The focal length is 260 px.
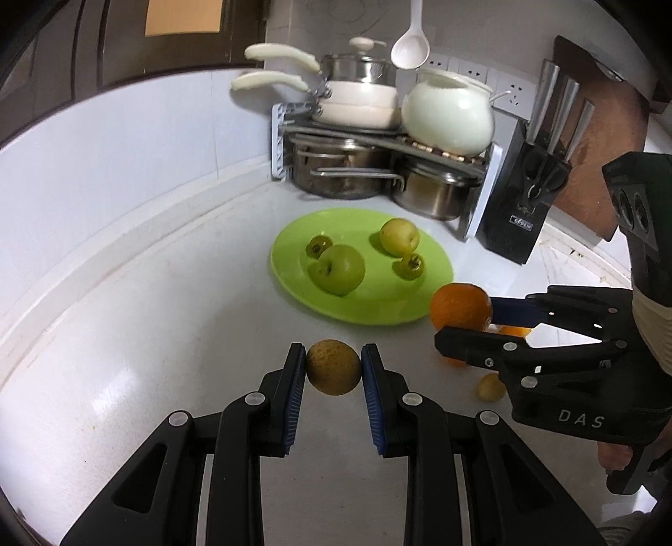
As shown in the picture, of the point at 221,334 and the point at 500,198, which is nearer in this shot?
the point at 221,334

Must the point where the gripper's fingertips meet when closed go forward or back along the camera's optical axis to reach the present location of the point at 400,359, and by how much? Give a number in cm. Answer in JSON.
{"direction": "forward", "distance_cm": 9.1}

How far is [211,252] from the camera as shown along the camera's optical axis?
0.315 meters

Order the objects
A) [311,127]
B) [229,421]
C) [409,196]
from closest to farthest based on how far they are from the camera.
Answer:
[229,421] → [311,127] → [409,196]

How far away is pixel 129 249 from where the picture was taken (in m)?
0.286

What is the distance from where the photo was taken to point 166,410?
0.162 metres

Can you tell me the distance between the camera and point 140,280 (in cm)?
26.6

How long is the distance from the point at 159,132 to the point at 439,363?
0.455 meters

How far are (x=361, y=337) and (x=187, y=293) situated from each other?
0.643ft

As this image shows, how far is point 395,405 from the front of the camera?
7.7cm

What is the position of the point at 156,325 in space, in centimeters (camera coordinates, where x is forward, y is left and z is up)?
(22.2, 18.5, -4.2)

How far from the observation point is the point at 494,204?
1.179 feet

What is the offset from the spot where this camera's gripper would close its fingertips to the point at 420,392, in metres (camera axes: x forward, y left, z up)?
(0.067, -0.074, -0.056)

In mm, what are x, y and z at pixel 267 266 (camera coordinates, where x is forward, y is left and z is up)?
(304, 79, 22)

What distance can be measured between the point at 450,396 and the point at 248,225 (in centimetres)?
34.6

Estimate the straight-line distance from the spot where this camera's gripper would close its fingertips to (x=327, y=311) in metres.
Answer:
0.103

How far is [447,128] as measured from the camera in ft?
0.951

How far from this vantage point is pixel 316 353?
11.4 cm

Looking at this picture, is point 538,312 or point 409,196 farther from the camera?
point 409,196

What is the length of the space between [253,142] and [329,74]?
0.635 ft

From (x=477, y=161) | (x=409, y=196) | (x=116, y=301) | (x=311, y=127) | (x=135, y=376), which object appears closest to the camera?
(x=135, y=376)

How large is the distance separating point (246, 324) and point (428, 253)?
239 millimetres

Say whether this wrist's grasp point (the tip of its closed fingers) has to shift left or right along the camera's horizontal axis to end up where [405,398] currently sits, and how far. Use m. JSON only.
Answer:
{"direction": "right", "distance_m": 0.024}

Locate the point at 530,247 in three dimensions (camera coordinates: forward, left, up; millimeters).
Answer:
(334, -325, 62)

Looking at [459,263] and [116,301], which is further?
[459,263]

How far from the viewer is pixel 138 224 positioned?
288mm

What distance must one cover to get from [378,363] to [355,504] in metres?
0.120
